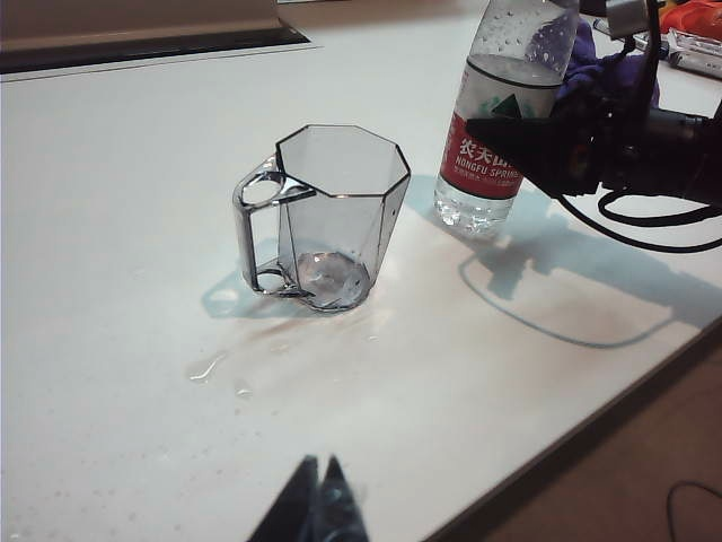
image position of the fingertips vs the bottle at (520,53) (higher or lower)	lower
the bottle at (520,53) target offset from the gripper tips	10.4 cm right; 4.2 cm up; 29.8 cm forward
